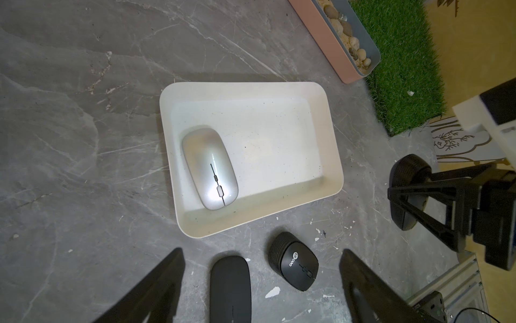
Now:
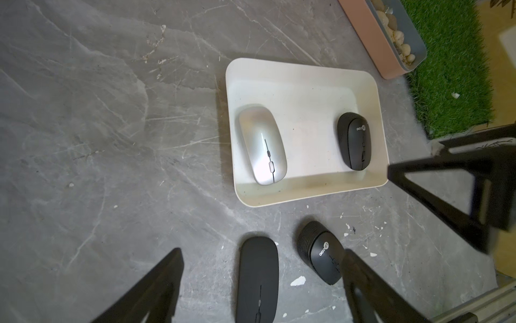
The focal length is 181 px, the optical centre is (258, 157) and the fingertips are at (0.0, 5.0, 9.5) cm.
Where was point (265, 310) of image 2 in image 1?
out of view
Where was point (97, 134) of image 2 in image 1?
[41, 177]
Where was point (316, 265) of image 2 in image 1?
[287, 275]
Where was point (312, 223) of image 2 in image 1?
[281, 234]
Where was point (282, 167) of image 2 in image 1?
[232, 189]
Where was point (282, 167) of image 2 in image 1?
[233, 189]
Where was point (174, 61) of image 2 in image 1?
[125, 88]
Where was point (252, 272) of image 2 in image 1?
[223, 294]
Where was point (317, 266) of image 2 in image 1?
[288, 276]
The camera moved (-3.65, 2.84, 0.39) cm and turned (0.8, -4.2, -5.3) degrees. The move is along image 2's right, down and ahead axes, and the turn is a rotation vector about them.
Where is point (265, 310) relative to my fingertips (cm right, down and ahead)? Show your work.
Same point in image 1: out of view, so can't triangulate
Depth by eye ≈ 23.3 cm
Right of the camera ≈ 0.9 cm
Down from the camera ≈ 18.5 cm
Offset = (right, down, depth) − fingertips = (0.9, 18.5, 23.3) − (0.0, 5.0, 9.5) = (0.9, 13.5, 13.8) cm
Would the fingertips close on that exact spot? no
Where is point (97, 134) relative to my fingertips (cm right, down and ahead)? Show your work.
Same point in image 1: (41, 177)
Lens distortion: small
Corrected for the turn = (41, 177) rotated by (-0.8, 4.2, 5.3) degrees = (70, 160)
Disparity in x = 70 − 97 = -27 px
Pixels from centre = 70 − 258 = -188 px
Depth = (focal length × move right − pixels from centre × move ahead) ÷ disparity = (181 × (-3.65) − (-188) × 0.39) ÷ (-27) = (-660.65 − (-73.32)) ÷ (-27) = -587.33 ÷ (-27) = 21.8 cm
Right of the camera ≈ -19.6 cm
Down from the camera ≈ -2.7 cm
Offset = (right, down, depth) − fingertips = (-19.6, -2.7, 21.8) − (0.0, 5.0, 9.5) = (-19.6, -7.7, 12.3) cm
Would the fingertips close on that exact spot? no
